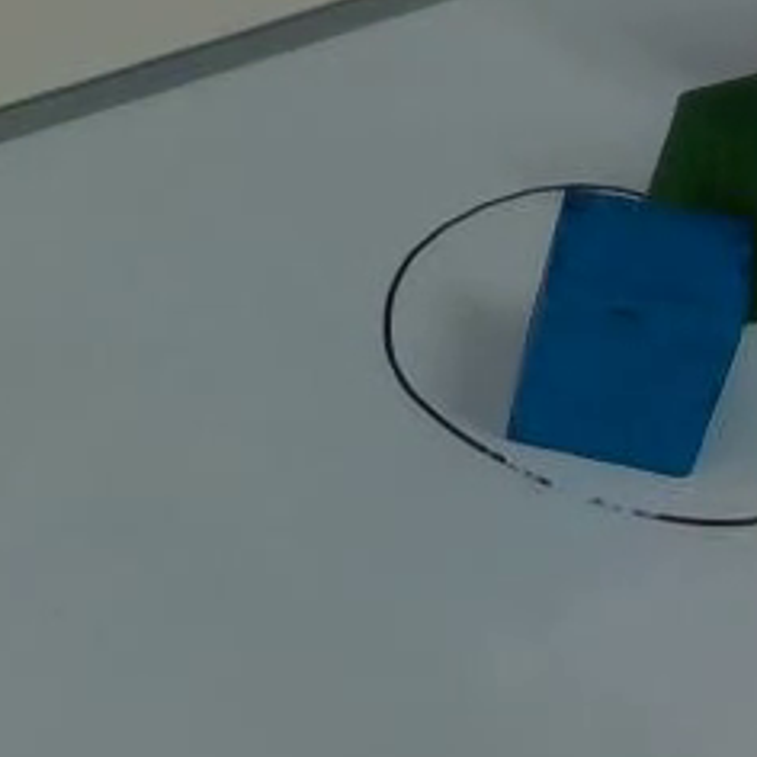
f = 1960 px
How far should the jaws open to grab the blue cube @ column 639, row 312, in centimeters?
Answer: 5.0 cm
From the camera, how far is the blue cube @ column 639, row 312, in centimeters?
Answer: 49.4 cm
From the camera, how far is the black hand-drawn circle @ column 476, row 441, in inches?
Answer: 21.2 in
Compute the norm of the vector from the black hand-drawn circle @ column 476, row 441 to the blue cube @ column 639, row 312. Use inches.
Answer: 2.4 in
